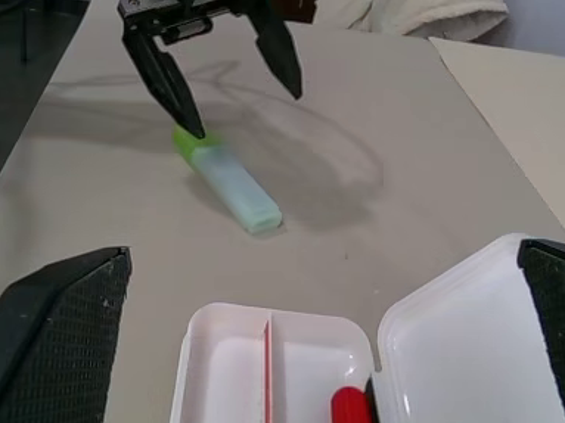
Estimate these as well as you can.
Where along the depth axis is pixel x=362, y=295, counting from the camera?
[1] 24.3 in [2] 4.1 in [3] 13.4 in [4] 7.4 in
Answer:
3
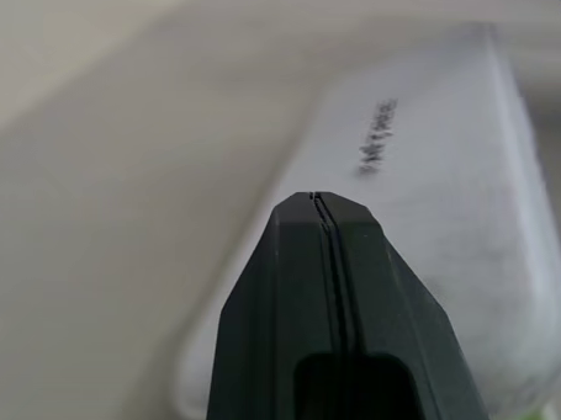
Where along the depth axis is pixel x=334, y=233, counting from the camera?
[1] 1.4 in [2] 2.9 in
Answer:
2
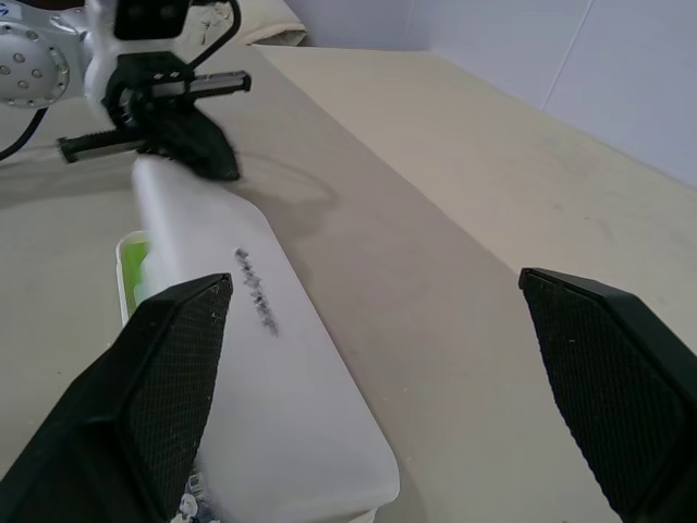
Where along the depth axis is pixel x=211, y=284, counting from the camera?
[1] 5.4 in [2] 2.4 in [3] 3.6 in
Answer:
3
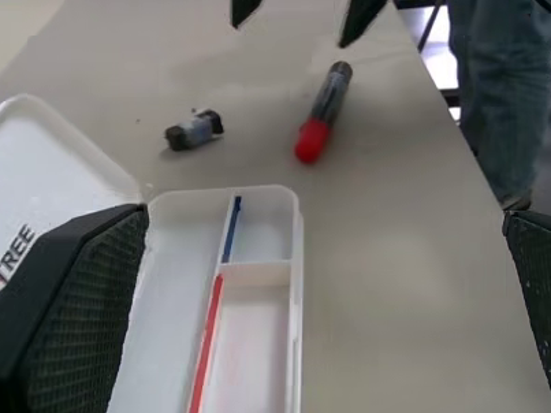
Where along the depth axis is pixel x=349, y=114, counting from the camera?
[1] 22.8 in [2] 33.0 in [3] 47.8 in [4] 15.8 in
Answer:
4
